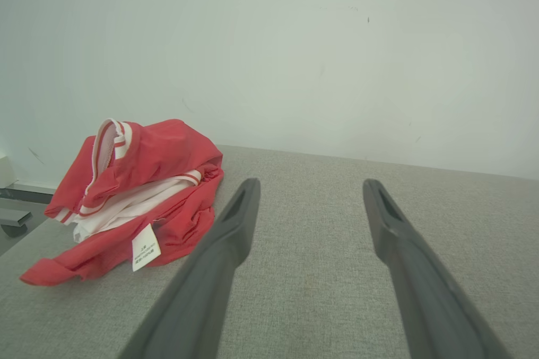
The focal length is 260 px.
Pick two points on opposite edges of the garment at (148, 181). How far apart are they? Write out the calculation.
Actual size ≈ 18.3 cm
Edge pixels: (92, 278), (183, 122)
Size in the image = √((183 - 92)² + (278 - 122)²) = 181 px
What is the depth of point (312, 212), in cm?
31.4
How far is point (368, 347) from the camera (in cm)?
19.2
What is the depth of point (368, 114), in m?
0.624
